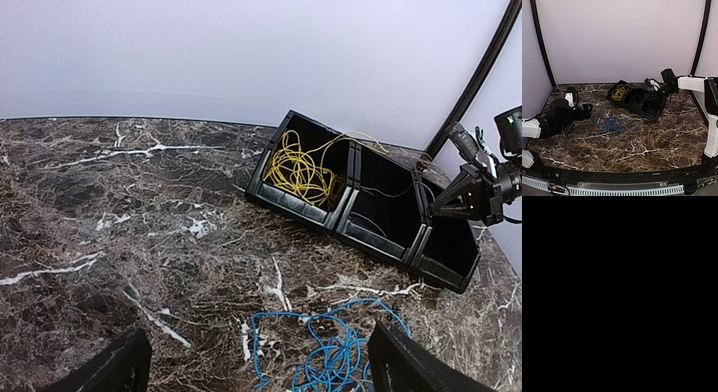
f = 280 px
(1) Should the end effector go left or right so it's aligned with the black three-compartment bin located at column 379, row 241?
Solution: Right
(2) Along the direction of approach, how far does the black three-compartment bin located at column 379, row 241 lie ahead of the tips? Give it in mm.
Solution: 223 mm
